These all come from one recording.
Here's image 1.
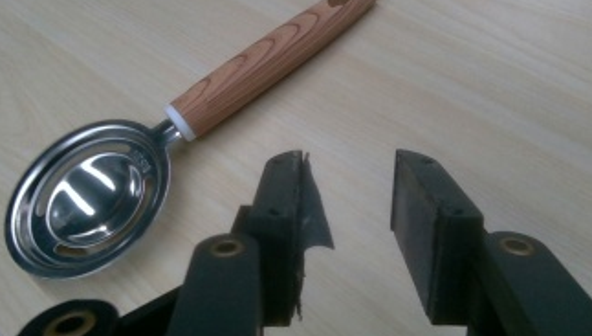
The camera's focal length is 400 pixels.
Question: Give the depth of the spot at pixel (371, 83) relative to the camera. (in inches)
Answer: about 7.5 in

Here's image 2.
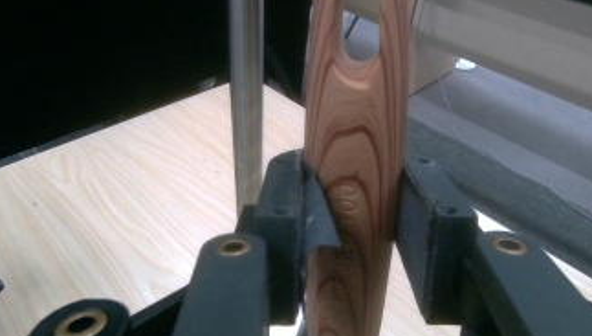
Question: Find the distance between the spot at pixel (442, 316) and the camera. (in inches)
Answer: about 3.1 in

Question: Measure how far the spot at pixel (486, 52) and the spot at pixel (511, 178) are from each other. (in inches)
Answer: about 20.0 in

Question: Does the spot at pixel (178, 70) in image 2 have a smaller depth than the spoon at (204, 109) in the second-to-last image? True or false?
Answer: false

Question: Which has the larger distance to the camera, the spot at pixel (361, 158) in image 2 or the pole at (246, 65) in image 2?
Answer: the pole at (246, 65) in image 2

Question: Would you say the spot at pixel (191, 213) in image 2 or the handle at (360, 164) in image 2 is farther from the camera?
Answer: the spot at pixel (191, 213) in image 2

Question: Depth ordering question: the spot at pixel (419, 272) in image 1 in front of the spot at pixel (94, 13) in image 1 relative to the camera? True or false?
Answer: true

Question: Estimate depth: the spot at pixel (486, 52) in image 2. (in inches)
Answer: about 58.5 in

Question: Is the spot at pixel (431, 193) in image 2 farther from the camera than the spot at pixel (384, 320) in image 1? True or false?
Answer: false

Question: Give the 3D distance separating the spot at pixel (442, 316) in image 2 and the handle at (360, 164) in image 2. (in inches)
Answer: about 1.4 in

